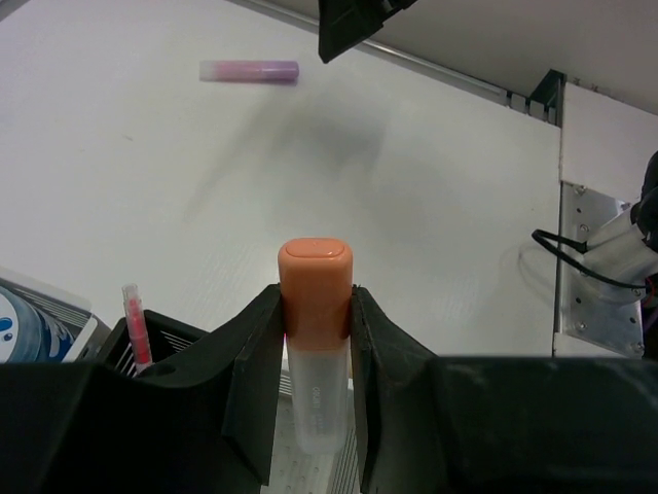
**Question:** Distance of the orange-capped white plastic stick at (315, 273) from the gripper fingertips?
**Answer:** 25 millimeters

